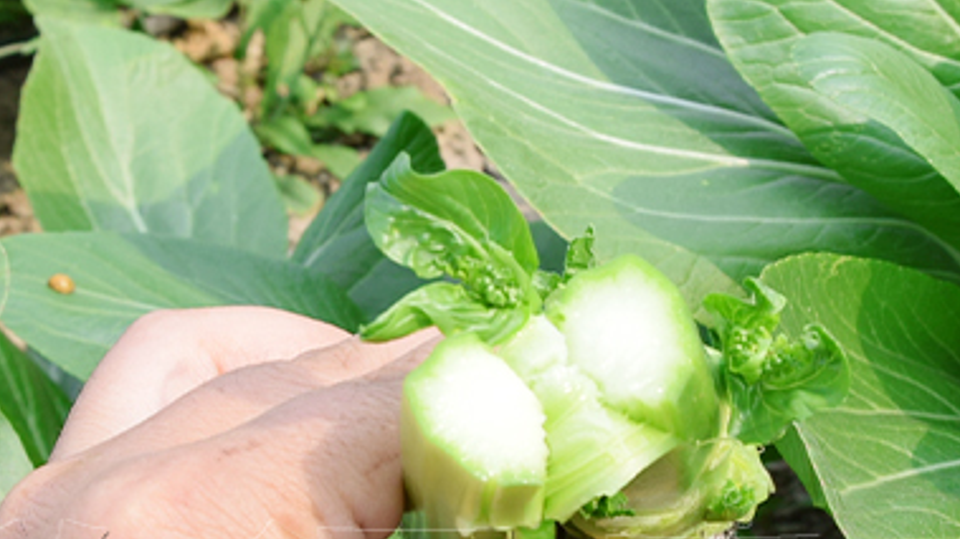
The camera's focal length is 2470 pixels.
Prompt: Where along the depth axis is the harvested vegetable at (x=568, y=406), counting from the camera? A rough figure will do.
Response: 35 cm

